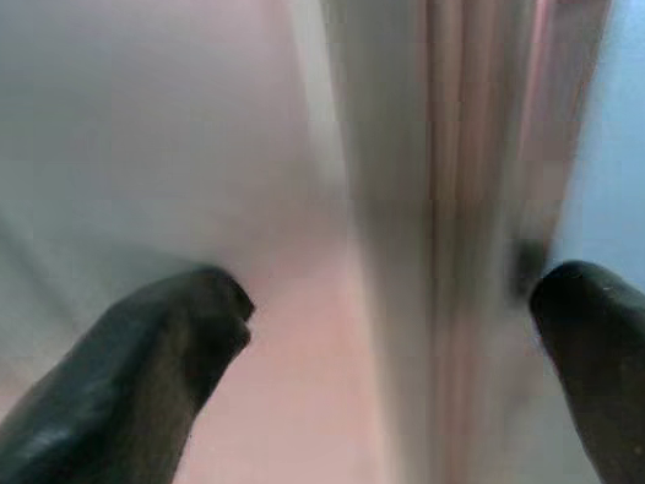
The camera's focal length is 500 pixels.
Determine whether the point at <157, 257> or the point at <178, 308> is closer to the camera.
Answer: the point at <178, 308>
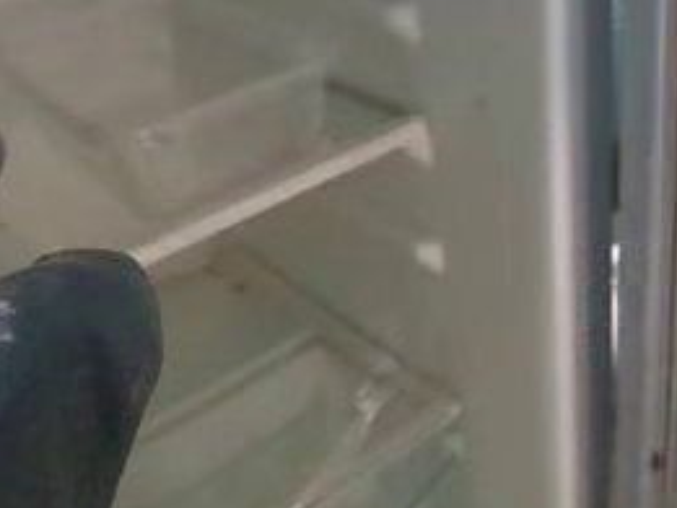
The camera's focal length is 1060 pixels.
Determine whether the point at <434, 504> or the point at <667, 483> is closer to the camera.
Answer: the point at <667, 483>
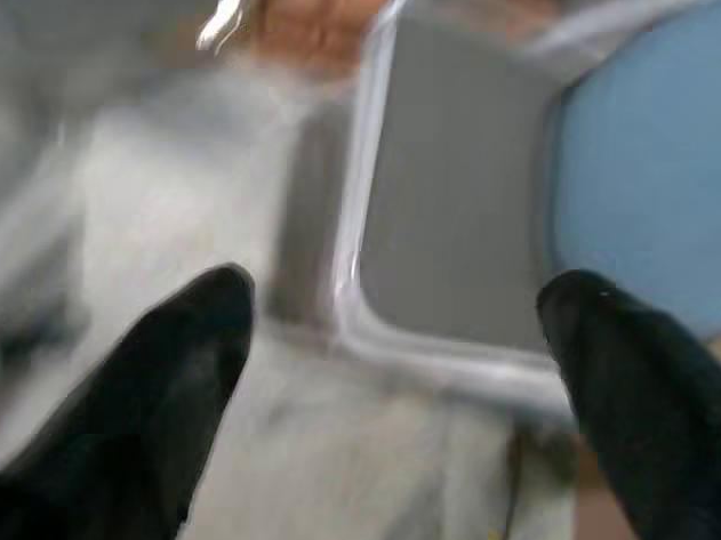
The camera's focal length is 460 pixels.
Determine whether the point at <494, 482> or the point at <279, 210> is closer to the camera.
Answer: the point at <279, 210>
